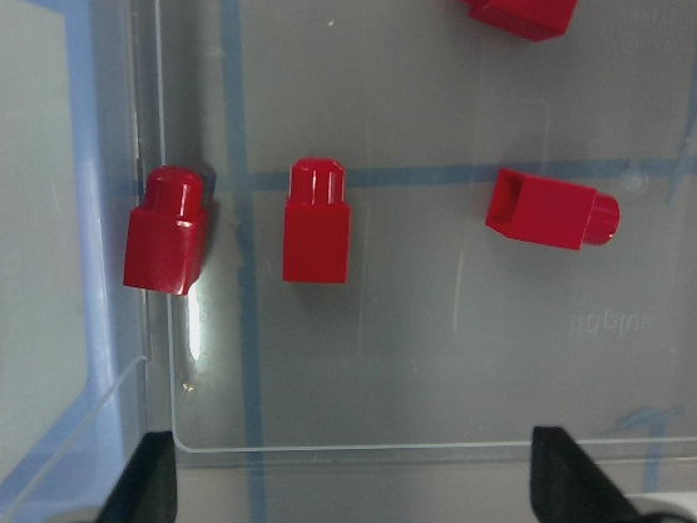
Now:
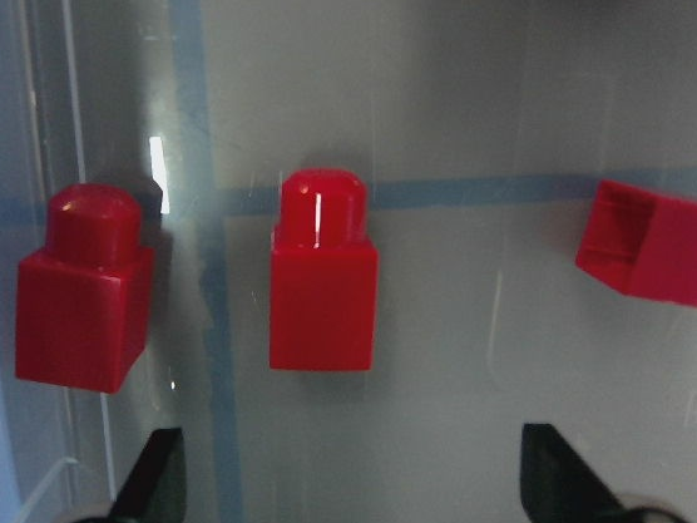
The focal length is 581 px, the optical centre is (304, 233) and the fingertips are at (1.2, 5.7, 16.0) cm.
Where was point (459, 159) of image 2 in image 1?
[407, 155]
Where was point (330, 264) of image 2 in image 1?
[321, 214]
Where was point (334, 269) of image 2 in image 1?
[323, 217]
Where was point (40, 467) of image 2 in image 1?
[127, 356]
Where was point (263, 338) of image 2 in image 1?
[277, 267]
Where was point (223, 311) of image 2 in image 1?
[251, 253]
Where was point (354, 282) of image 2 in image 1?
[336, 225]
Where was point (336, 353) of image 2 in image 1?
[324, 271]
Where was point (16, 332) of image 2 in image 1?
[126, 257]
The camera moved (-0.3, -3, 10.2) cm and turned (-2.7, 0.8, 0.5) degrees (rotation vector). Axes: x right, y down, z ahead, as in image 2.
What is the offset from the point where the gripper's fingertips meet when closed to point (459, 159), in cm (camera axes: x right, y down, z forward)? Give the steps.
In image 1: (407, 155)
Lens distortion: small
With the camera's turn undone = (407, 155) rotated by (2.7, -0.8, -0.5) degrees = (399, 126)
Disparity in x = 399 − 459 = -60 px
Pixels from centre = 399 − 304 = 95 px
Depth = (focal length × move right − pixels from centre × move ahead) / disparity = (581 × (-0.3) − 95 × 10.2) / (-60) = (-174.3 − 969) / (-60) = -1143.3 / (-60) = 19.1 cm
Right of the camera = (x − centre x) × depth / focal length = (459 − 304) × 19.1 / 581 = 5.1 cm
Down from the camera = (y − centre y) × depth / focal length = (159 − 233) × 19.1 / 581 = -2.4 cm
From the fingertips = (right, down, depth) − fingertips = (5.1, -2.4, 19.1) − (1.2, 5.7, 16.0) = (3.9, -8.1, 3.1) cm
Between the fingers? no
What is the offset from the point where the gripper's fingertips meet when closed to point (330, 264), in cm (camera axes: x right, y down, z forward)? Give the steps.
In image 1: (321, 214)
Lens distortion: small
With the camera's turn undone = (321, 214) rotated by (2.7, -0.8, -0.5) degrees = (313, 186)
Disparity in y = 186 − 264 = -78 px
Pixels from centre = 186 − 233 = -47 px
Depth = (focal length × move down − pixels from centre × move ahead) / disparity = (581 × (-3) − (-47) × 10.2) / (-78) = (-1743 − (-479.4)) / (-78) = -1263.6 / (-78) = 16.2 cm
Right of the camera = (x − centre x) × depth / focal length = (330 − 304) × 16.2 / 581 = 0.7 cm
Down from the camera = (y − centre y) × depth / focal length = (264 − 233) × 16.2 / 581 = 0.9 cm
From the fingertips = (right, down, depth) − fingertips = (0.7, 0.9, 16.2) − (1.2, 5.7, 16.0) = (-0.5, -4.8, 0.2) cm
Between the fingers? no
